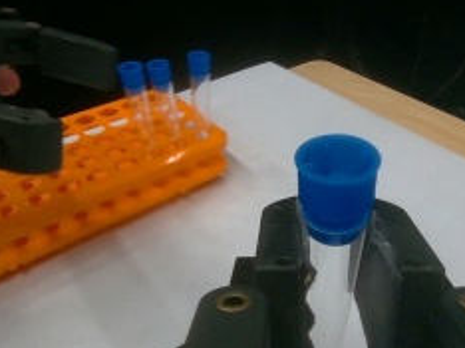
Prompt: If a laser pointer's dot moved from the blue-capped test tube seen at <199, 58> to the blue cap seen at <336, 158> on a screen displaying this picture, would it travel right or left?
Response: right

Prompt: Suppose the blue cap seen at <336, 158> was accidentally set down in the blue-capped test tube's spot. To return it, should it go right or left in this view?
Response: right

Prompt: In a depth map from this camera where larger values mean farther, would the blue-capped test tube have a smaller value than the blue cap seen at <336, 158>?
Response: no

